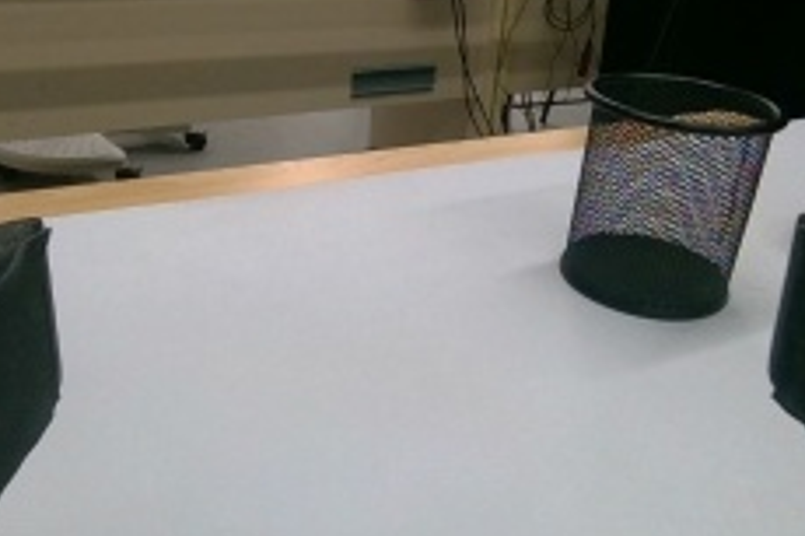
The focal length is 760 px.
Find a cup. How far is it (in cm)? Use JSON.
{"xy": [680, 131], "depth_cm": 32.4}
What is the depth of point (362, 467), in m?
0.264
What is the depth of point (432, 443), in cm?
27.7
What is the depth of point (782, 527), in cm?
24.5
